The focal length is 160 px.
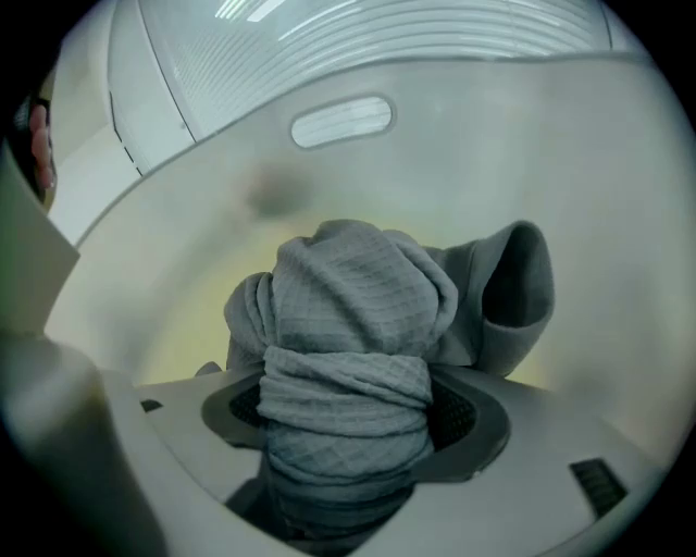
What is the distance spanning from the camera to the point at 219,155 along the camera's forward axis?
0.941ft

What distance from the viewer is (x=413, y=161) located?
0.269 m

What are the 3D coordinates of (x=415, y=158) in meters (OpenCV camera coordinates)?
(0.128, -0.234, 0.265)

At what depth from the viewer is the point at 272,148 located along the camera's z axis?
0.863 ft

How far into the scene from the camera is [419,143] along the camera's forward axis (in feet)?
0.804

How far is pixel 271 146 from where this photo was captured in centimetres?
26.3

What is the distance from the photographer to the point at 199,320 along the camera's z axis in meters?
0.368

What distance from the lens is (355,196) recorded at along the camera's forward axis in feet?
0.976

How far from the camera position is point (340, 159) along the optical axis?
0.269 meters

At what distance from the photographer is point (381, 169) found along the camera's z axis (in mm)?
278
